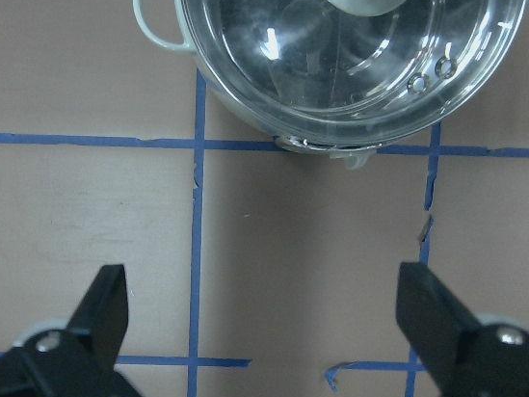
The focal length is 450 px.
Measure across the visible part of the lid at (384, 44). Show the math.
Real size ≈ 21.4 cm
Edges: (196, 44), (509, 44)
Size in pixels = 509 − 196 = 313 px
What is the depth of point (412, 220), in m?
0.471
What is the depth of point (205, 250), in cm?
47.6
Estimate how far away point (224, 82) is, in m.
0.311
